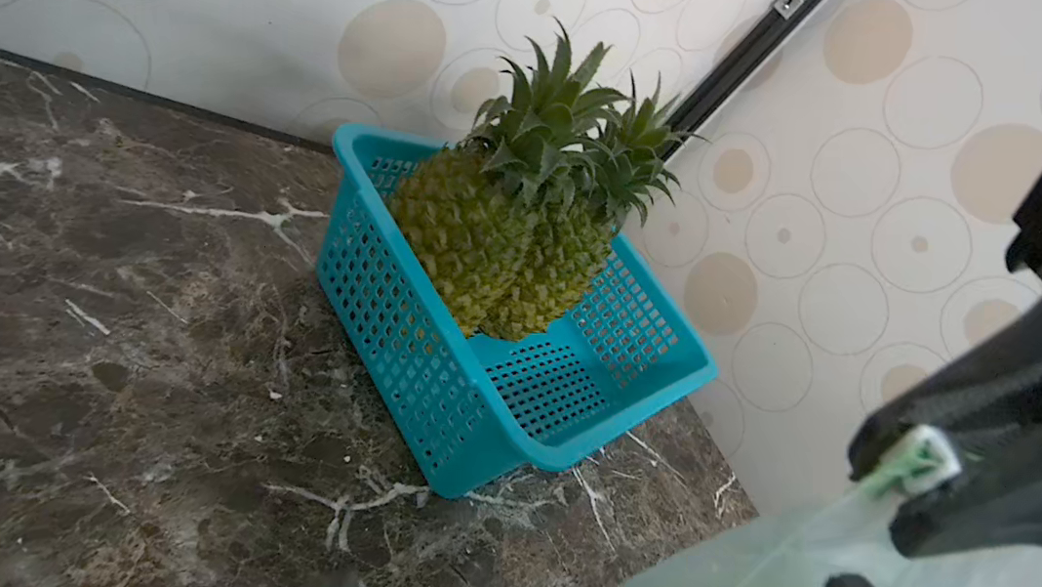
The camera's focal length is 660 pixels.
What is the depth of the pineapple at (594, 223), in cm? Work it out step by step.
Actual size ≈ 22.9 cm
Edges: (520, 339), (668, 109)
Size in the image = √((668 - 520)² + (339 - 109)²) = 274 px
Distance from the camera = focal length × actual size / size in the image = 660 × 22.9 / 274 = 55.2 cm
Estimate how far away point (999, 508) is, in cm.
10.6
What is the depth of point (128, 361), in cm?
34.9
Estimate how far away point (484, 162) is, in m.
0.440
